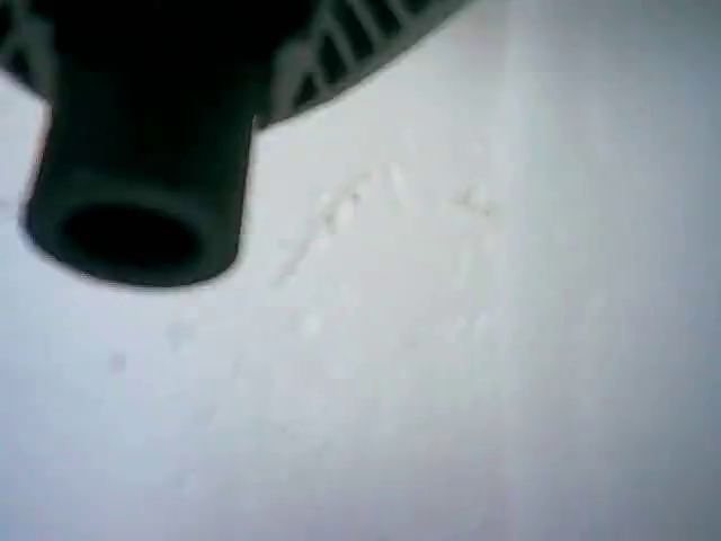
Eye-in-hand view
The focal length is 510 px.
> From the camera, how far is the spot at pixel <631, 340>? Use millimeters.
Somewhere near 252 mm.
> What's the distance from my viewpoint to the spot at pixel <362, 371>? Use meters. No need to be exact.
Somewhere near 0.25 m.
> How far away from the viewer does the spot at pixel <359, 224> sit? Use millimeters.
About 234 mm.
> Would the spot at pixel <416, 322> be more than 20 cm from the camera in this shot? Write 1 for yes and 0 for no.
1
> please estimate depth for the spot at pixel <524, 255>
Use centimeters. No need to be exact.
The camera is 24 cm from the spot at pixel <524, 255>.
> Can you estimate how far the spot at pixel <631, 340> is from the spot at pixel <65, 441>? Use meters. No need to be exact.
Somewhere around 0.28 m.
